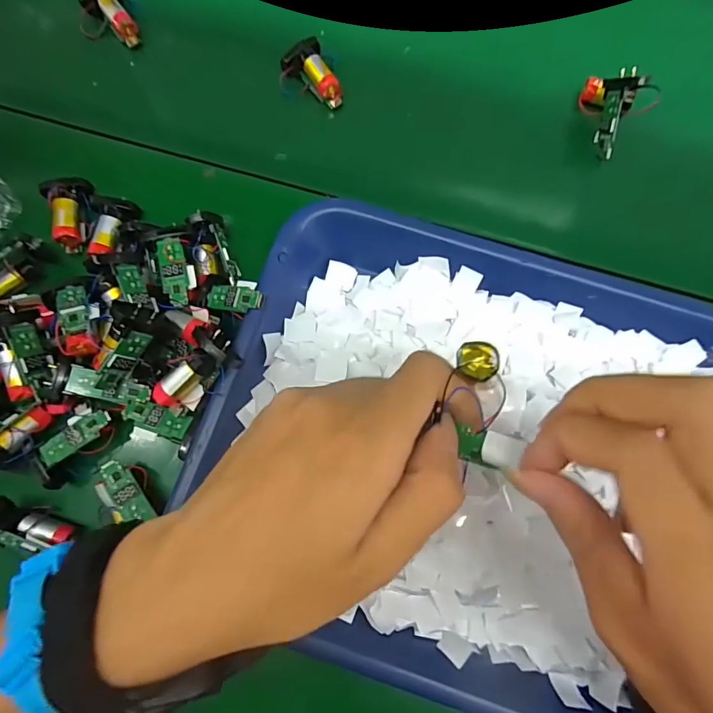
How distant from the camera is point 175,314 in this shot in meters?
0.27

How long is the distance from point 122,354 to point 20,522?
0.385ft

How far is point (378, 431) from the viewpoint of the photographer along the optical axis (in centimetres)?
13.9

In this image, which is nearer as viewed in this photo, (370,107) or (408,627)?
(408,627)

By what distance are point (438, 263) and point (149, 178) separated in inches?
13.20

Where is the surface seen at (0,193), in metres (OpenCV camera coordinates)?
(-0.241, -0.110, 0.294)

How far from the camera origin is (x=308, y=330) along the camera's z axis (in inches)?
10.88

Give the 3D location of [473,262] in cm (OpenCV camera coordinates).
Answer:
(7.4, -6.0, 27.5)

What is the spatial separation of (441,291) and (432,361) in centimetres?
13.5

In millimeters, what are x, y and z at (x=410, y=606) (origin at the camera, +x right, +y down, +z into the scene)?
(30, 137, 238)

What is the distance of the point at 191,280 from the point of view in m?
0.27

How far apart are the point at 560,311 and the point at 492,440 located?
0.15 metres

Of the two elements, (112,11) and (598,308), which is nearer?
(598,308)

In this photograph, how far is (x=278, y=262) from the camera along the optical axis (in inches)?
10.55

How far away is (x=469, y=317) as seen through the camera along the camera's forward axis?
11.04 inches

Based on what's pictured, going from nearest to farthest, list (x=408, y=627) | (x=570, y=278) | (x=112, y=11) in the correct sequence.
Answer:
(x=408, y=627) → (x=570, y=278) → (x=112, y=11)

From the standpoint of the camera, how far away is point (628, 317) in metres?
0.27

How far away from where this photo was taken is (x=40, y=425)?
26.5 centimetres

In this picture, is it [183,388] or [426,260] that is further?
[426,260]

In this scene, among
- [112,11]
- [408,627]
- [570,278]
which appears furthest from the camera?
[112,11]

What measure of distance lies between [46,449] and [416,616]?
0.763 ft

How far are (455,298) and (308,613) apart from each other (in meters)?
0.20

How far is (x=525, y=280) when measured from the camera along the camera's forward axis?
27.2 centimetres
